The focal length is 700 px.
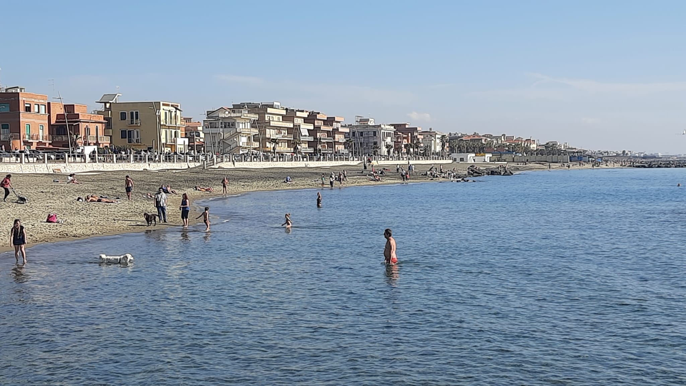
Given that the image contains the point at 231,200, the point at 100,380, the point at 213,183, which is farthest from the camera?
the point at 213,183

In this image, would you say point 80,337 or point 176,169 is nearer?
point 80,337

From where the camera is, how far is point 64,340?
13023 mm

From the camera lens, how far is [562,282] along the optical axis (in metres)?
19.5

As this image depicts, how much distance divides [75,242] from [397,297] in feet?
43.7

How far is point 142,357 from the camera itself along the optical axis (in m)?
12.2

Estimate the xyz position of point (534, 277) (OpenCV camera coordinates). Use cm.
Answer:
(561, 246, 2034)

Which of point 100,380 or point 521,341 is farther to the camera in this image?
point 521,341

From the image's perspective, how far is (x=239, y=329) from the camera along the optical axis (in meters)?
14.1

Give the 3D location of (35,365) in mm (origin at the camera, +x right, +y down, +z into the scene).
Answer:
(-5151, 2891, 11633)

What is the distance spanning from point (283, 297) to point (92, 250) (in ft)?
30.8

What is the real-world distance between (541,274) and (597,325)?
6.25 m

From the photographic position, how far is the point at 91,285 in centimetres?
1795

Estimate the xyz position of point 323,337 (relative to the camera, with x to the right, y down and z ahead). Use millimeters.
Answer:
(-382, 2820, 13555)

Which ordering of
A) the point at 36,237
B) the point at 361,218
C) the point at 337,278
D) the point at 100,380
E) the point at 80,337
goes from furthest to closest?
the point at 361,218 → the point at 36,237 → the point at 337,278 → the point at 80,337 → the point at 100,380

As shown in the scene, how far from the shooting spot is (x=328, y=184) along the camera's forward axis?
236 feet

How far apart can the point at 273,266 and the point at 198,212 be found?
56.5 ft

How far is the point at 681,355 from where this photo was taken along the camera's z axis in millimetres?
12672

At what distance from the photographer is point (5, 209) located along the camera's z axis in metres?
29.1

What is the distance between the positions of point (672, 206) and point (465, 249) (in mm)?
34694

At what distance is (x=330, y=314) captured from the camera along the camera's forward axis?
50.4 ft

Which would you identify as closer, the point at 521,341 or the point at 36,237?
the point at 521,341

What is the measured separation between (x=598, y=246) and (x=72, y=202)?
2459 centimetres
